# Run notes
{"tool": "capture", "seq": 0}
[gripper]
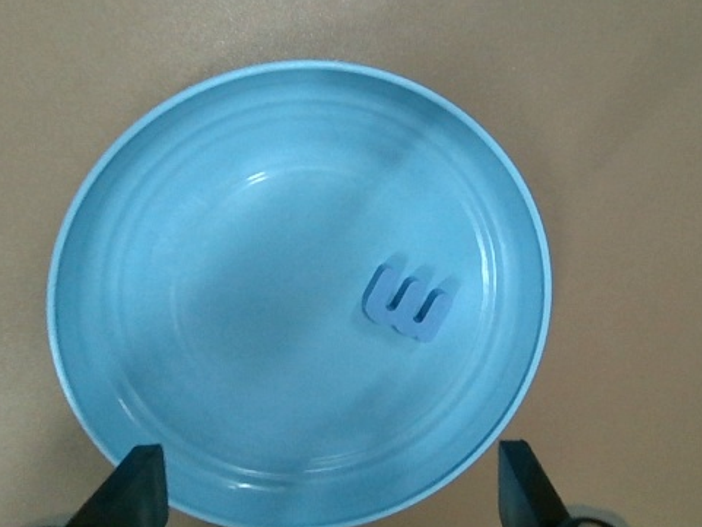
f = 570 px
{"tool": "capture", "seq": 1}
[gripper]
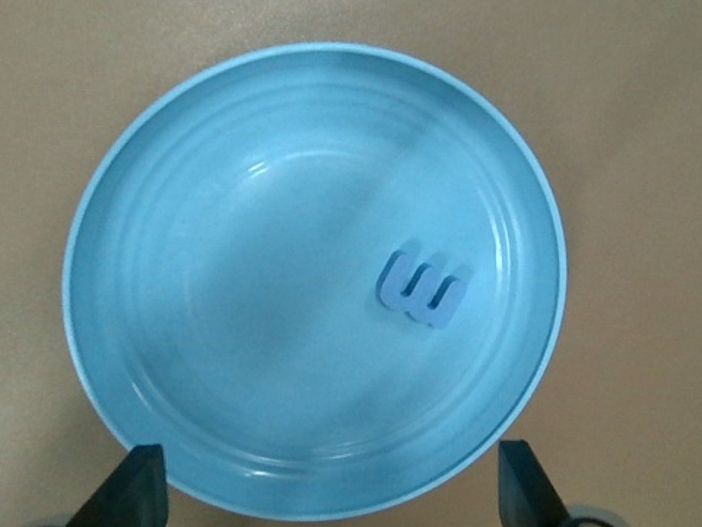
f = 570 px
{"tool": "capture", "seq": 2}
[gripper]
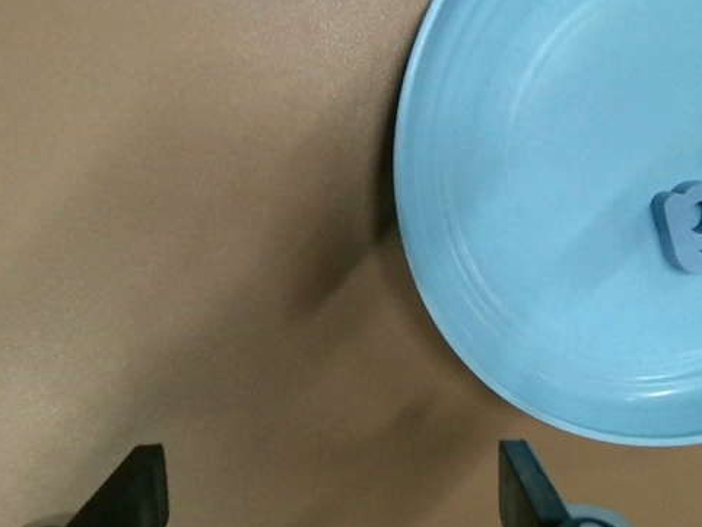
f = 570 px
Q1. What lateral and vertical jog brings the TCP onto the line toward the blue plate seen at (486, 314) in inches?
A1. 2.0 inches right and 1.3 inches up, then it's aligned.

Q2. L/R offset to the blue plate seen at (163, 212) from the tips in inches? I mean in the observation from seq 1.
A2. About 2.7 inches left.

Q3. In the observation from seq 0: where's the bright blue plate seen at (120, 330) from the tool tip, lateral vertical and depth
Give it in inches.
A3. You'd move 3.5 inches left, 0.7 inches up and 2.6 inches forward.

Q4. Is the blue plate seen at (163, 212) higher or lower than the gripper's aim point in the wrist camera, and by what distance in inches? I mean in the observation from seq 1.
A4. I'd say 2.6 inches up.

